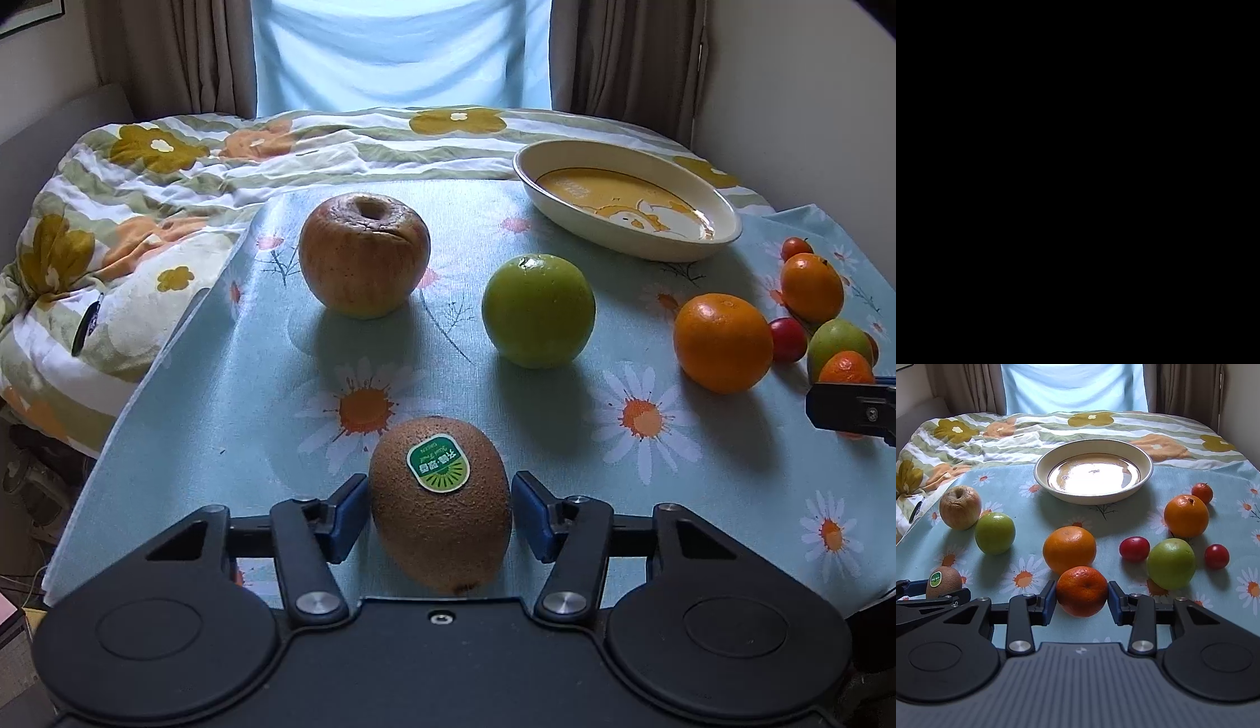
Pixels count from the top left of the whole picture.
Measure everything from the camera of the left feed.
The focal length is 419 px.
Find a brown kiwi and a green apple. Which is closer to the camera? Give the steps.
Brown kiwi: pixel (442, 505), depth ≈ 12.2 cm
Green apple: pixel (538, 311), depth ≈ 17.8 cm
Comparison: 12.2 < 17.8
Answer: brown kiwi
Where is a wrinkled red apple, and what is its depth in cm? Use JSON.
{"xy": [364, 255], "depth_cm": 18.9}
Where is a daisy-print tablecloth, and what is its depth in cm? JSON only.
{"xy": [236, 393], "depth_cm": 20.0}
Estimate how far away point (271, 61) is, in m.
1.132
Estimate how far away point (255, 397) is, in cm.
19.8
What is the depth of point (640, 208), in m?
0.311
